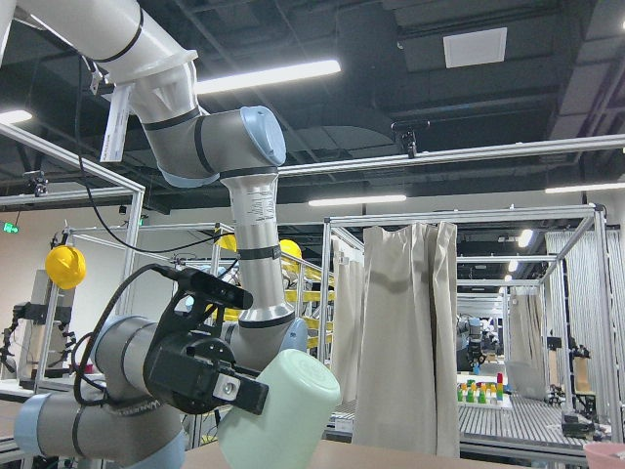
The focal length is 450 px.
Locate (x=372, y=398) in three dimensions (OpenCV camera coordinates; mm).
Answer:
(250, 703, 1921)

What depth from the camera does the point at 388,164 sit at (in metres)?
1.518

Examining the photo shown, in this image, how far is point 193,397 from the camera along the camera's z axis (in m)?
0.417

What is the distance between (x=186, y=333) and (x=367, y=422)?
161.5 cm

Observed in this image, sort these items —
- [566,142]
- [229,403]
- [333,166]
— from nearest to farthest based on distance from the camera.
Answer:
[229,403] → [566,142] → [333,166]

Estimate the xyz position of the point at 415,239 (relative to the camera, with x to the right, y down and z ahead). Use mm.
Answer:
(452, 30, 2003)

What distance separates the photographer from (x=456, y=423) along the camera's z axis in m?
1.744

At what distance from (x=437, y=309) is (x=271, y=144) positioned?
1.295 m

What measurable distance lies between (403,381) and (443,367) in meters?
0.180

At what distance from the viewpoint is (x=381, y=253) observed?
2103 millimetres

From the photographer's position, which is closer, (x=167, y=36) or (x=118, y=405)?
(x=118, y=405)

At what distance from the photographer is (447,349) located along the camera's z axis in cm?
182.4

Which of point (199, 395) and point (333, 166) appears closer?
point (199, 395)

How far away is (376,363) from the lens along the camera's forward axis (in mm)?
1967

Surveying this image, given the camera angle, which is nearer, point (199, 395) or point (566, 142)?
point (199, 395)

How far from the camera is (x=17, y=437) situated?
53.1 cm

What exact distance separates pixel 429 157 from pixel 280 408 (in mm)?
1217

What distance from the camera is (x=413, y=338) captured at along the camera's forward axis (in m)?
1.915

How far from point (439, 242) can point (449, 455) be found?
838 millimetres

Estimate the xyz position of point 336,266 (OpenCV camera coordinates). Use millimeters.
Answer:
(122, 178, 2416)

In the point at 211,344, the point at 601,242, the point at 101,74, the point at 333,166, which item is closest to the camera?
the point at 211,344

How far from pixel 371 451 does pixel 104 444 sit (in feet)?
3.063

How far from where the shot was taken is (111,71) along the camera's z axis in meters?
0.760
